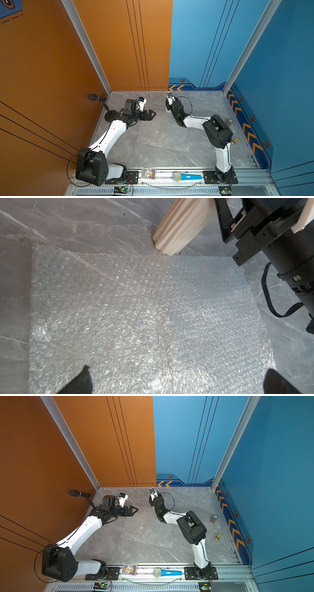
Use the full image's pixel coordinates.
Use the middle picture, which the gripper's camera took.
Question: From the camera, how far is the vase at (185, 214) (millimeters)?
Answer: 250 millimetres

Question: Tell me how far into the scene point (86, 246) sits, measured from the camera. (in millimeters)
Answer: 282 millimetres

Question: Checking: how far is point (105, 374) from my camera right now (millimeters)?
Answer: 251 millimetres

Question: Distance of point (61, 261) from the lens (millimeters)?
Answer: 265 millimetres

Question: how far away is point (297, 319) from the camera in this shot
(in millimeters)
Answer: 420 millimetres

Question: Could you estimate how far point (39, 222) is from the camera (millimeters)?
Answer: 268 millimetres

